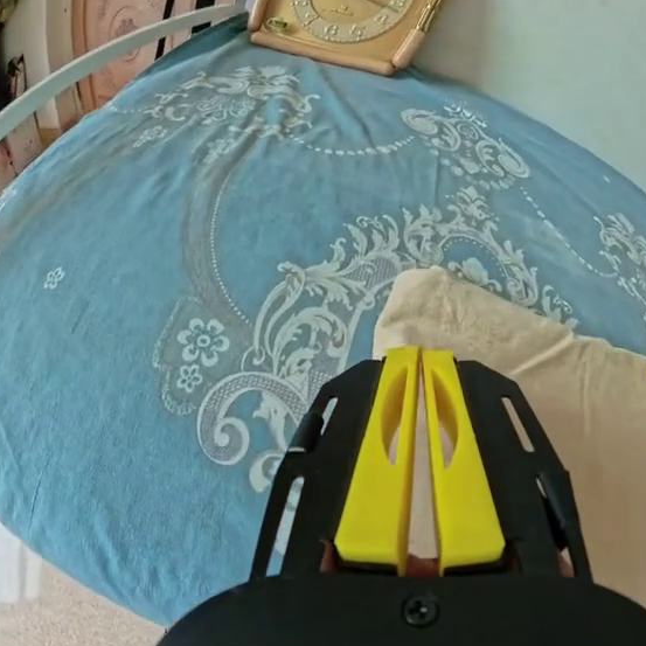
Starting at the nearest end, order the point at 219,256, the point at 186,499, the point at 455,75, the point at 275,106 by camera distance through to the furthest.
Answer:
1. the point at 186,499
2. the point at 219,256
3. the point at 275,106
4. the point at 455,75

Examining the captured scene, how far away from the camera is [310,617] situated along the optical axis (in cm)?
4.3

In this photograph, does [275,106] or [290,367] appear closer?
[290,367]

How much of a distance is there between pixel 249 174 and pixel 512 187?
0.502 metres

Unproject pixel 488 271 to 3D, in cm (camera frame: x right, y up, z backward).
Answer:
(23.6, 8.1, -43.7)

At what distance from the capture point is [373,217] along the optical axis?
462 mm

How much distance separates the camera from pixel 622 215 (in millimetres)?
631

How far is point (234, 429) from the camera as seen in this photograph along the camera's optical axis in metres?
0.292

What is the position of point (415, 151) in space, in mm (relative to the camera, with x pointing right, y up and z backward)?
(158, 336, -581)

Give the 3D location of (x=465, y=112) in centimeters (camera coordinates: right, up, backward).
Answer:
(33.5, 57.7, -73.5)

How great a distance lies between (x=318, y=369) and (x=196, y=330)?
5.28 inches

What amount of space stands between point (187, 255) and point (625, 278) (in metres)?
0.795

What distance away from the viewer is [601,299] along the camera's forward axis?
0.445 meters

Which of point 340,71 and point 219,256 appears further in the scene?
point 340,71

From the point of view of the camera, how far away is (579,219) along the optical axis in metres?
0.568

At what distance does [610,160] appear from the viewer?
0.811 metres

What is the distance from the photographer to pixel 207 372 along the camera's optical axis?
31.8 centimetres

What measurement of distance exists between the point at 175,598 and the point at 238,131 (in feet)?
2.138

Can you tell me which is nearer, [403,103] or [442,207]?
[442,207]

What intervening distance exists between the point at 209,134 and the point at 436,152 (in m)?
0.426

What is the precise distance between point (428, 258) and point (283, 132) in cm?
36.1

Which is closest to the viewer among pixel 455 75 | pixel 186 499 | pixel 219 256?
pixel 186 499

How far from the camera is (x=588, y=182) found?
0.672 meters
